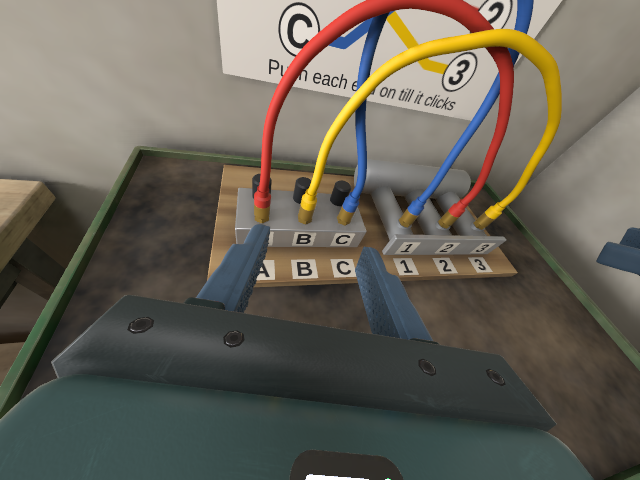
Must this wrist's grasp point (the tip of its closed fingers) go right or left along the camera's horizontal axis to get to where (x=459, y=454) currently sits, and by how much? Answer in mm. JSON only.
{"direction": "right", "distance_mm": 30}

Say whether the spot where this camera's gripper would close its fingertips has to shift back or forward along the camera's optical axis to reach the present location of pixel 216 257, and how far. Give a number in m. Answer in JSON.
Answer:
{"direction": "forward", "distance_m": 0.106}

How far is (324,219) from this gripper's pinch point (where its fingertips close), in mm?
136

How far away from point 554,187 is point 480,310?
1.484ft

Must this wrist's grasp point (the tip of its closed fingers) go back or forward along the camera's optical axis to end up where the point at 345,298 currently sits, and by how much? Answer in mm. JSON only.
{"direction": "forward", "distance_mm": 124}

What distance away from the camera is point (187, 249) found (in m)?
0.27

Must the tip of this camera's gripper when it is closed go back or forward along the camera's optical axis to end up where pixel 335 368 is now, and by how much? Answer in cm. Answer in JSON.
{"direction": "back", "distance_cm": 9.8}

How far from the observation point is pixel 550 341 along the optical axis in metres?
0.30

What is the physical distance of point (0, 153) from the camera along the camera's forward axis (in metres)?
0.34

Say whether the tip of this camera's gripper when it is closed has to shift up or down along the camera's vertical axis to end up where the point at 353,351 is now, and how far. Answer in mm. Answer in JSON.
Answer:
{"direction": "down", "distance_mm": 23}

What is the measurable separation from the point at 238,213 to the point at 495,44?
0.26 meters

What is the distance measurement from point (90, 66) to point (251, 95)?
0.19 metres

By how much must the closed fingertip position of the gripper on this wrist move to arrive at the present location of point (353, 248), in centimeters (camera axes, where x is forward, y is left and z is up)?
(15.9, -4.9, -0.5)

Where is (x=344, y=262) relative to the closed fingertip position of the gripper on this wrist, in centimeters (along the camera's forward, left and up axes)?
(14.1, -3.5, -2.2)

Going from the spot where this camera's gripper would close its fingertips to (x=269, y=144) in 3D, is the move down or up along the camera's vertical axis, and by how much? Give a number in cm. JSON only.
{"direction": "up", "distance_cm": 8.7}

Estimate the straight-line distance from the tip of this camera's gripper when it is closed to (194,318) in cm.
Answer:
10.0

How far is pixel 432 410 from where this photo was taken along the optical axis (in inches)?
2.03

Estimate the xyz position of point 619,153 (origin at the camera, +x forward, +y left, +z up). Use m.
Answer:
(0.440, -0.571, 0.165)

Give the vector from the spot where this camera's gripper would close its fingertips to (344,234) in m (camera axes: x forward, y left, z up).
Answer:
(0.132, -0.034, 0.013)

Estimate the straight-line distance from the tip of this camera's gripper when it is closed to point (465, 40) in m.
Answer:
0.17
